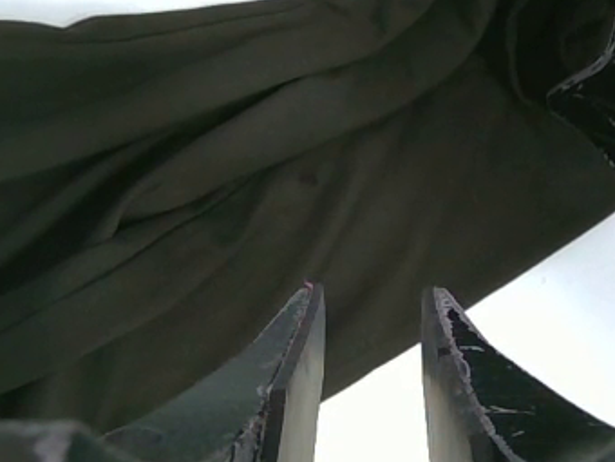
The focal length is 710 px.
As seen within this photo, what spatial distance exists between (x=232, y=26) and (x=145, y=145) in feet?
0.219

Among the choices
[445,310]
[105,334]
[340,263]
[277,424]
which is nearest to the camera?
[277,424]

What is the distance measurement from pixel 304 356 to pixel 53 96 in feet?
0.768

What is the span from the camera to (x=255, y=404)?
3.51 inches

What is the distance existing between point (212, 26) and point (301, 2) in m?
0.042

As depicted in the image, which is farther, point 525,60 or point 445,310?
point 525,60

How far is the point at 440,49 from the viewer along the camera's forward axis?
33.7cm

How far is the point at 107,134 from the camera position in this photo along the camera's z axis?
31.1 cm

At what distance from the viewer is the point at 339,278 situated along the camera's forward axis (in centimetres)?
33.1

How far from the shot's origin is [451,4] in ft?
1.072

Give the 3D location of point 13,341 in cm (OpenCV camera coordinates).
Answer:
(-11.5, 4.3, 29.0)

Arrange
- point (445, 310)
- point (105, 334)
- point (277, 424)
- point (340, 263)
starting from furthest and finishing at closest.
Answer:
1. point (340, 263)
2. point (105, 334)
3. point (445, 310)
4. point (277, 424)

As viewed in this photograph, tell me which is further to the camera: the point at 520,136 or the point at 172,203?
the point at 520,136

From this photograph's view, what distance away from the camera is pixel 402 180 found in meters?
0.340

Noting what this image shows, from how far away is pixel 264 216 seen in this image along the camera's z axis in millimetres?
320

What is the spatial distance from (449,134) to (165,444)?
0.292m

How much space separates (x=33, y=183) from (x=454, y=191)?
19.0 centimetres

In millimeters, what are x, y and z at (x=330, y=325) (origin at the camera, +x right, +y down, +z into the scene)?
(11, 43, 329)

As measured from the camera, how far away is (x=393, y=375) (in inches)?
13.40

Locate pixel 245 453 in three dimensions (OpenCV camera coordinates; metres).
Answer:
(-0.006, 0.022, 0.070)

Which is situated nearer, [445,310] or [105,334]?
[445,310]

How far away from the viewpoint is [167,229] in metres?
0.306

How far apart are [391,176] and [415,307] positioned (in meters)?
0.064
